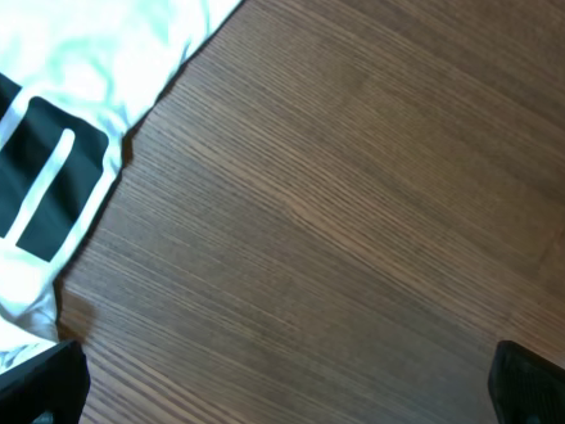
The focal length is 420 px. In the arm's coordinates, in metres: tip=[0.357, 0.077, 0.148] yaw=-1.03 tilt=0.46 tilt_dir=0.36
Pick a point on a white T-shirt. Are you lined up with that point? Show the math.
White T-shirt: at (30, 66)
Going straight down, the gripper lands at: (268, 267)
Error right in the picture ~ -0.129 m
Error up in the picture ~ 0.110 m
Picture right, in the arm's axes = (cos(yaw), sin(yaw)) = (cos(-1.03), sin(-1.03)) = (0.515, -0.857)
Picture up, in the arm's axes = (-sin(yaw), cos(yaw)) = (0.857, 0.515)
Move = error right * picture right + error up * picture up = -0.129 * (0.515, -0.857) + 0.110 * (0.857, 0.515) = (0.028, 0.167) m
Target = tip + move = (0.357, 0.077) + (0.028, 0.167) = (0.385, 0.244) m
Length of the move = sqrt(0.028**2 + 0.167**2) = 0.169 m
Lined up (within 0.02 m)? 0.169 >= 0.02, so no
